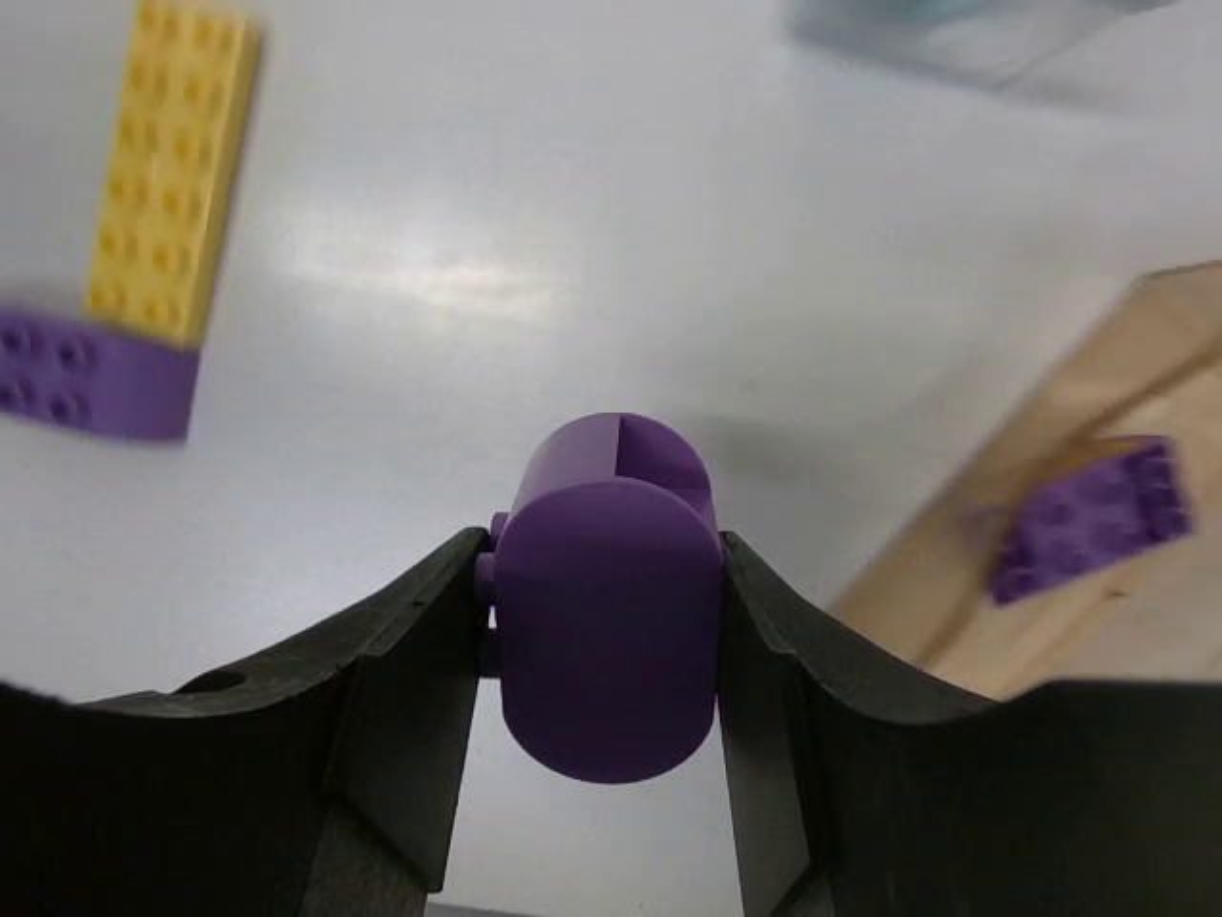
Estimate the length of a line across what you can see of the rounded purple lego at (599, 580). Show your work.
Physical size: about 7.0 cm
Endpoints: (599, 413), (599, 782)
Apparent size = 782 - 413 = 369 px
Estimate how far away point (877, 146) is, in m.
0.224
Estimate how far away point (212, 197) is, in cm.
21.8
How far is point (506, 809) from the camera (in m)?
0.257
